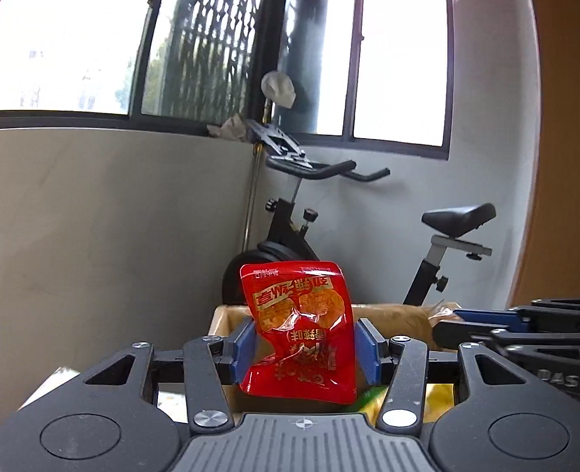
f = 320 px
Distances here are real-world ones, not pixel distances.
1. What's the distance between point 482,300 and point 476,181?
Approximately 18.0 inches.
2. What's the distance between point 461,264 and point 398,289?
Approximately 11.4 inches.
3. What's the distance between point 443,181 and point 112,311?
Approximately 53.3 inches.
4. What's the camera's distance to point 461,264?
42.6 inches, roughly.
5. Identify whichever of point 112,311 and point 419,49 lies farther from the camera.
That's point 419,49.
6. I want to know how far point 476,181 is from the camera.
I'd say 40.9 inches.
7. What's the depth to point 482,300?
Point 482,300 sits about 40.3 inches away.
